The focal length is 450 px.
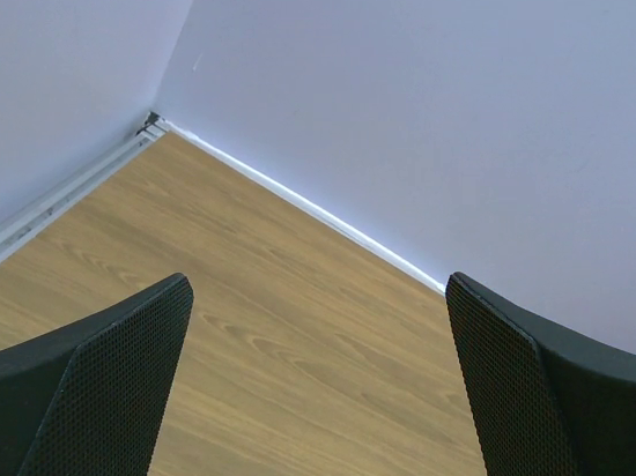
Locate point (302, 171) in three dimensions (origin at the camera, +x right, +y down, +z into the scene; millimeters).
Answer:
(-26, -115, 783)

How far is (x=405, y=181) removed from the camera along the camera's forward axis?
2.515 ft

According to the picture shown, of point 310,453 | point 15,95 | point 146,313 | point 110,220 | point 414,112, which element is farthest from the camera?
point 414,112

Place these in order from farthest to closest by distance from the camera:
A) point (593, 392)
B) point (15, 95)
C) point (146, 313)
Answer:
point (15, 95) → point (146, 313) → point (593, 392)

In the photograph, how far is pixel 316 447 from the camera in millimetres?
476

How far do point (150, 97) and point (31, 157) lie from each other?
290mm

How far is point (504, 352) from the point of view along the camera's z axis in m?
0.099

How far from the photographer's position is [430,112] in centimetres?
69.1

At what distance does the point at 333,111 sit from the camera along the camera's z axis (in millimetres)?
713

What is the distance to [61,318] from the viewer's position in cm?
43.1

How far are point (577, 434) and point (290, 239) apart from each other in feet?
2.125

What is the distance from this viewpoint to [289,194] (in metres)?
0.800

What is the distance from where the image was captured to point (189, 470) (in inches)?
15.58

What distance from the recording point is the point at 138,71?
0.618m

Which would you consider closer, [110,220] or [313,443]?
[313,443]

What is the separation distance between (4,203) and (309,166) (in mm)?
442

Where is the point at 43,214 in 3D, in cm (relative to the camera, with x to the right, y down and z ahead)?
(-30.2, -2.6, 50.5)

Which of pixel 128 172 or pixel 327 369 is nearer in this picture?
pixel 327 369

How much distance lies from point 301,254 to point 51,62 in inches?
15.78

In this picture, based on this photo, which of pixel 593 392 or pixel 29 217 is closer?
pixel 593 392

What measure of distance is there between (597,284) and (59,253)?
0.874m

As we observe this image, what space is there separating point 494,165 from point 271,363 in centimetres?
47.7

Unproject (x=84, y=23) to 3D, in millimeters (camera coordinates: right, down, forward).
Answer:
(-224, -207, 436)
